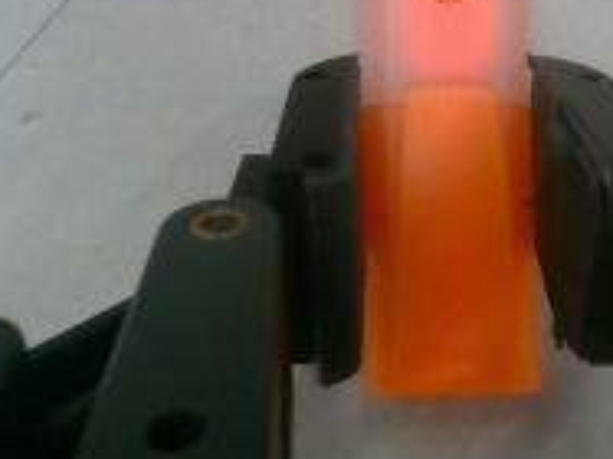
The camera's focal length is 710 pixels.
(1) Give me the range from the camera to the spot at pixel [408, 427].
A: 2.5in
B: 4.1in
Solution: B
(2) Give me the range from the camera to the orange highlighter near [447, 40].
A: 3.4in
B: 6.9in
C: 4.8in
Solution: A
(3) Give me the range from the camera to the spot at pixel [319, 172].
A: 1.8in
B: 2.9in
C: 4.6in
D: 1.2in
Solution: B
(4) Give me the range from the camera to the spot at pixel [526, 73].
A: 5.1in
B: 7.5in
C: 3.5in
Solution: C
(5) Give me the range from the camera to the spot at pixel [83, 345].
A: 5.6in
B: 2.8in
Solution: B
(6) Give me the range from the camera to the spot at pixel [47, 263].
A: 4.4in
B: 2.1in
Solution: A
(7) Could you estimate how far the spot at pixel [431, 119] is from the camera?
A: 12.8in
B: 3.3in
C: 1.7in
D: 6.5in
Solution: B
